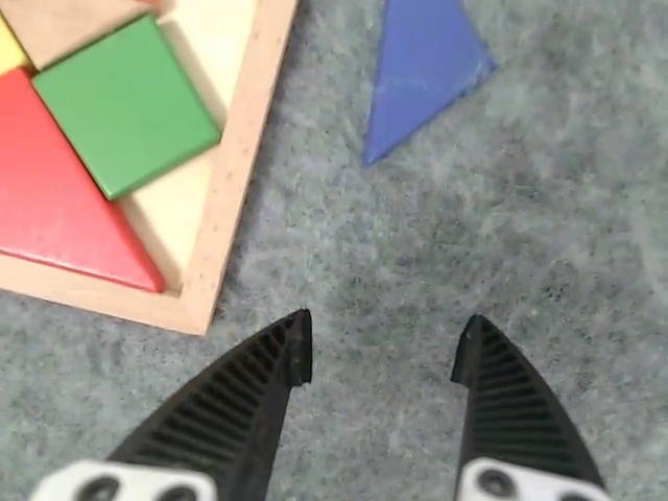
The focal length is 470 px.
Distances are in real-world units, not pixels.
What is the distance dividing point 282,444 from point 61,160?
0.362ft

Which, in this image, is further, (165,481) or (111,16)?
(111,16)

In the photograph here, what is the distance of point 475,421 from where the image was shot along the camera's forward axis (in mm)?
90

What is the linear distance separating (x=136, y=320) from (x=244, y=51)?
0.289ft

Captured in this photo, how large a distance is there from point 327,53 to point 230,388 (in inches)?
4.01

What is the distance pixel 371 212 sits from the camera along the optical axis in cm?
15.3

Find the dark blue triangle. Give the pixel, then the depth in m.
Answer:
[422, 63], 0.142 m

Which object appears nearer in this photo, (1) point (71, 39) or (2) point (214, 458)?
(2) point (214, 458)

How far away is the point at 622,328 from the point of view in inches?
6.59

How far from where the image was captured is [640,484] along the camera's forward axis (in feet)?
0.58

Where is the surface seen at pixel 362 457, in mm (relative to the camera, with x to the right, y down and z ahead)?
(11, 72, 162)

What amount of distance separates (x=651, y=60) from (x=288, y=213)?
0.13 metres

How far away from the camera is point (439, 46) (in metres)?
0.14

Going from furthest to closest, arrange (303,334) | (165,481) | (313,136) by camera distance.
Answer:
1. (313,136)
2. (303,334)
3. (165,481)

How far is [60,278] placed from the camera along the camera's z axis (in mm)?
134

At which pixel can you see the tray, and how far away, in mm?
[234,177], 138 mm

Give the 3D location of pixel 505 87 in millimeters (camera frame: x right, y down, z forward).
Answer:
(56, -51, 152)

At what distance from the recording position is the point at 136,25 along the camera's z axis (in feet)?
0.42

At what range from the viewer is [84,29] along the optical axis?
0.13 meters
